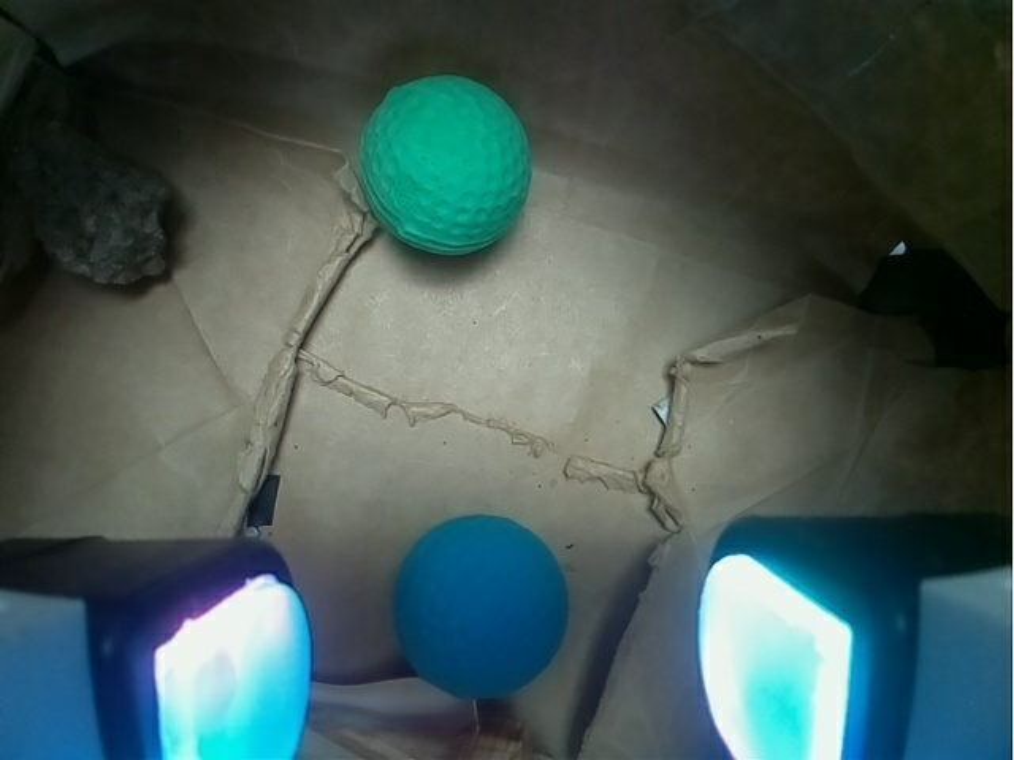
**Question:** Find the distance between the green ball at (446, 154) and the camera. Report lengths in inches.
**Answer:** Roughly 4.3 inches.

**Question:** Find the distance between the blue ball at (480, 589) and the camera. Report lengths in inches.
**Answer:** Roughly 4.5 inches.

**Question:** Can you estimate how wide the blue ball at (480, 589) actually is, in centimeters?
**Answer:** Around 4.0 centimeters across.

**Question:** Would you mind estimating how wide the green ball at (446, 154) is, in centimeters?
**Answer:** Maybe 3.8 centimeters.

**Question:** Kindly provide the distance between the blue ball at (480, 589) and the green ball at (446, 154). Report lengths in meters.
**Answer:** Around 0.094 meters.

